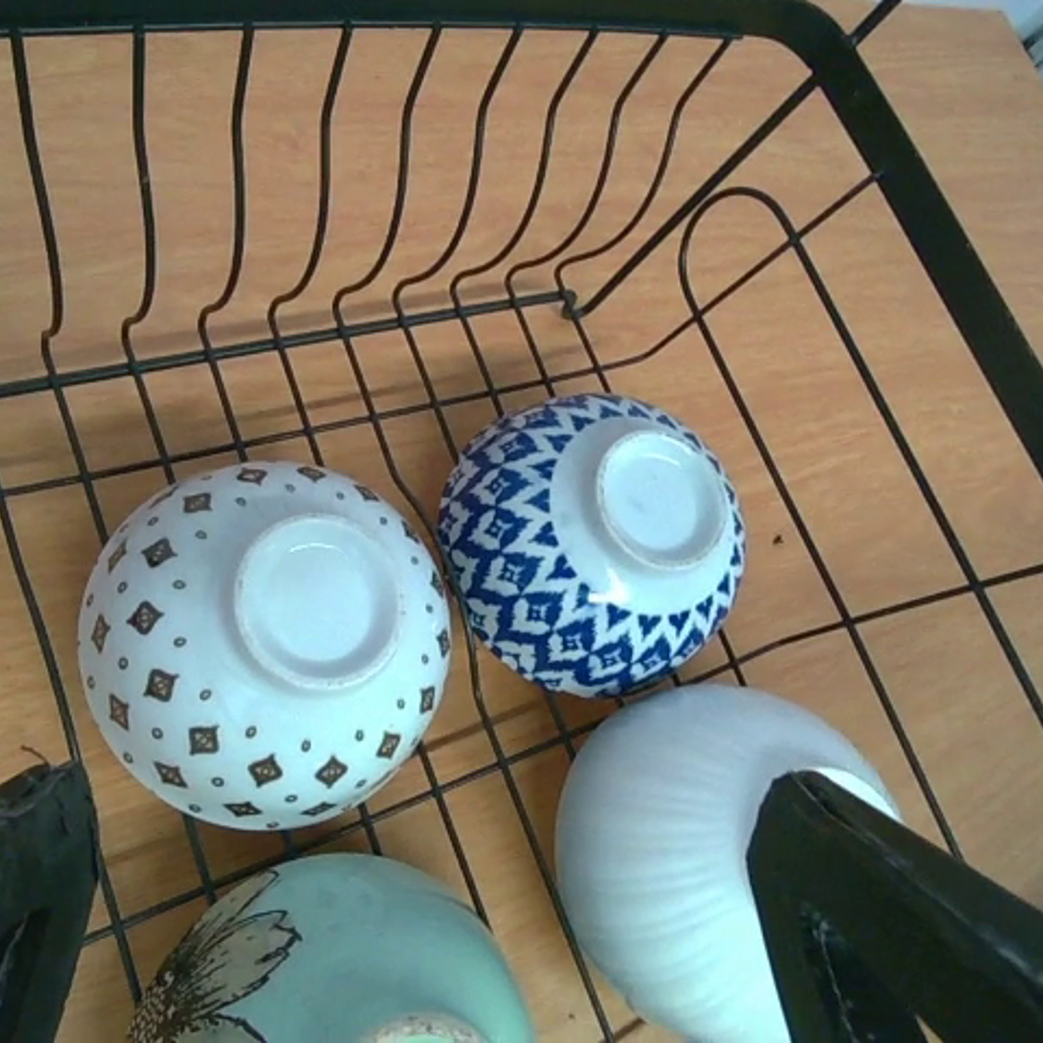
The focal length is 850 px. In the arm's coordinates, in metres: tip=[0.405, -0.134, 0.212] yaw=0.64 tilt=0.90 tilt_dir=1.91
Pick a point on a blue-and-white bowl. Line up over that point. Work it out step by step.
Blue-and-white bowl: at (589, 526)
Spot straight below the gripper: (200, 846)
Offset right in the picture ≈ 0.104 m
Offset up in the picture ≈ 0.097 m
Picture right, in the arm's axes = (cos(yaw), sin(yaw)) = (cos(0.64), sin(0.64)) = (0.802, 0.597)
Picture up, in the arm's axes = (-sin(yaw), cos(yaw)) = (-0.597, 0.802)
Move = offset right × picture right + offset up × picture up = 0.104 × (0.802, 0.597) + 0.097 × (-0.597, 0.802) = (0.025, 0.140) m
Target = tip + move = (0.405, -0.134) + (0.025, 0.140) = (0.430, 0.006) m
Distance to move = √(0.025² + 0.140²) = 0.142 m
Already lined up (within 0.02 m)? 0.142 ≥ 0.02, so no
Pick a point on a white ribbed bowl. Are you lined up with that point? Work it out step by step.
White ribbed bowl: at (668, 783)
Spot straight below the gripper: (200, 846)
Offset right in the picture ≈ 0.130 m
Offset up in the picture ≈ 0.019 m
Picture right, in the arm's axes = (cos(yaw), sin(yaw)) = (cos(0.64), sin(0.64)) = (0.802, 0.597)
Picture up, in the arm's axes = (-sin(yaw), cos(yaw)) = (-0.597, 0.802)
Move = offset right × picture right + offset up × picture up = 0.130 × (0.802, 0.597) + 0.019 × (-0.597, 0.802) = (0.093, 0.093) m
Target = tip + move = (0.405, -0.134) + (0.093, 0.093) = (0.498, -0.041) m
Distance to move = √(0.093² + 0.093²) = 0.132 m
Lined up (within 0.02 m)? 0.132 ≥ 0.02, so no
